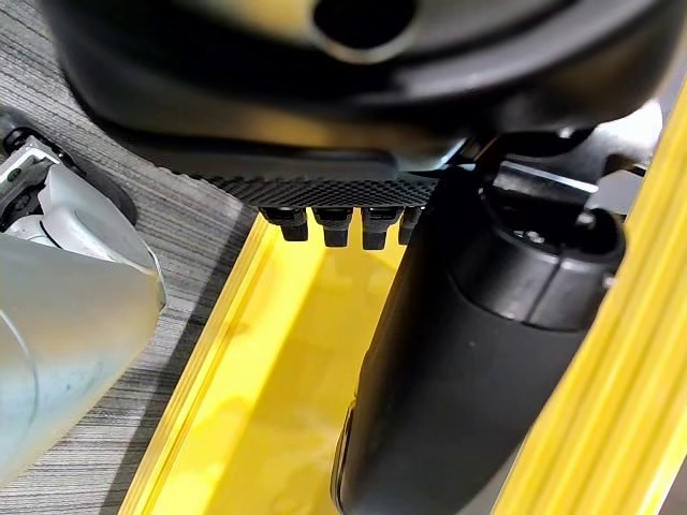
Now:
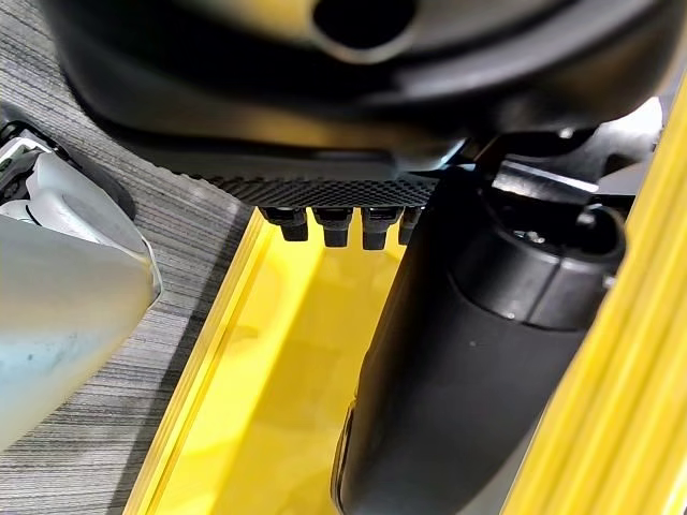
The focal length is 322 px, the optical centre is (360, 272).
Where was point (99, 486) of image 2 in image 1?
[93, 485]
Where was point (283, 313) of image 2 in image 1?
[282, 321]
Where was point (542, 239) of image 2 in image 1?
on the gripper
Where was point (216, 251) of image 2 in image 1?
[215, 256]
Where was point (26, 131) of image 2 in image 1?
[32, 137]
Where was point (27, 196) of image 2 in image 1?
[39, 210]
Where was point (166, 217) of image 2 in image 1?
[167, 222]
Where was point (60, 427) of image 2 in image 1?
hidden
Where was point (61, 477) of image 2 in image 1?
[56, 477]
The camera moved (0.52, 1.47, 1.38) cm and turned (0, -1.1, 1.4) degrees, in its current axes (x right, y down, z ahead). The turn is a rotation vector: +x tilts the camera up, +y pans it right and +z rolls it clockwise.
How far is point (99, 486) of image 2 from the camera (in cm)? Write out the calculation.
Same point in image 1: (93, 485)
Lens distortion: small
Corrected for the turn = (93, 485) rotated by (0, 1.1, -1.4) degrees = (108, 488)
Parallax in x = 108 - 99 = 9 px, too small to triangulate
Depth: about 55.2 cm
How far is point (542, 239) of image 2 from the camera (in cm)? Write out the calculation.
Same point in image 1: it moves with the camera, so can't triangulate
Depth: about 5.4 cm
